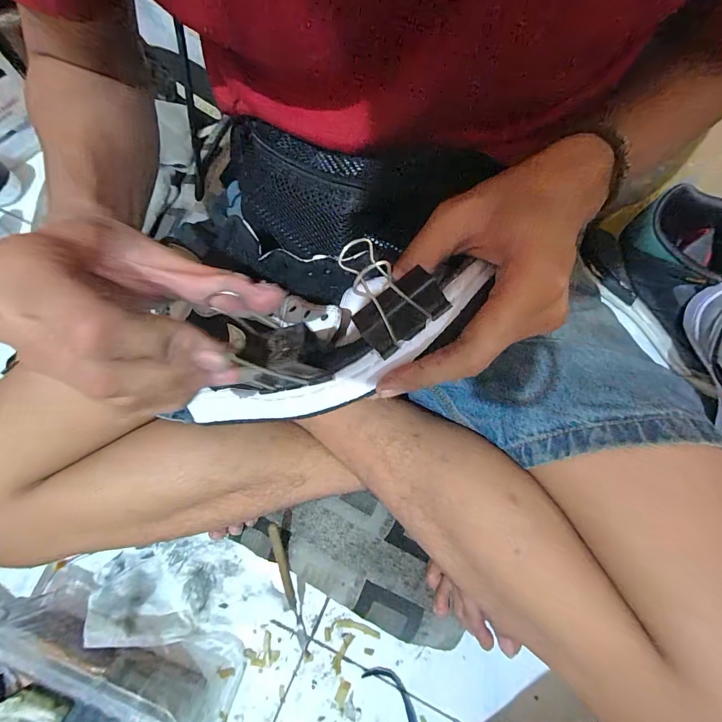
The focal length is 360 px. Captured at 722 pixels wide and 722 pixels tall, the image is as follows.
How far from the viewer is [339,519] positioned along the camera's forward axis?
395 mm

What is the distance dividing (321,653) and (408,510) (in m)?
0.23

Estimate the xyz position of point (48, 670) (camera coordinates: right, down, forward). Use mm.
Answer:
(-272, 269, 311)

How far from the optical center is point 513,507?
0.24m

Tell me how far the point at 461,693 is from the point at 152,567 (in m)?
0.36

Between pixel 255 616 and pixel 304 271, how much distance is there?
383 mm

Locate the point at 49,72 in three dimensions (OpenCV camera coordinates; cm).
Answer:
(-23.0, -21.4, 26.5)

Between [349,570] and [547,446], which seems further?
[349,570]

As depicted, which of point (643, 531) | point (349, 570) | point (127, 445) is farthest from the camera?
point (349, 570)

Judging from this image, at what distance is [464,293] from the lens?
0.548ft

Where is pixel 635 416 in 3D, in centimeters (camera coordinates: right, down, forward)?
(18.1, 3.7, 23.5)

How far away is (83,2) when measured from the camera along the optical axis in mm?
223

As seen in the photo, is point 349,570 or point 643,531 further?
point 349,570

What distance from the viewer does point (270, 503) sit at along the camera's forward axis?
340mm

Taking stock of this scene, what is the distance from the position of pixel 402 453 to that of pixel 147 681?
34.2cm

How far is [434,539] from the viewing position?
0.894ft

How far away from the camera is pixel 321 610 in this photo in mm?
400

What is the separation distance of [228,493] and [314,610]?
0.19 metres

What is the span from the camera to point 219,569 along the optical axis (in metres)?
0.41

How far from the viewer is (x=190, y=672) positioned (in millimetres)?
379

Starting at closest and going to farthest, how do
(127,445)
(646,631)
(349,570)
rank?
(646,631)
(127,445)
(349,570)

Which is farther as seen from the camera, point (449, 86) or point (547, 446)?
point (547, 446)

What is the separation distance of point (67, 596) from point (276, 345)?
46.1 centimetres
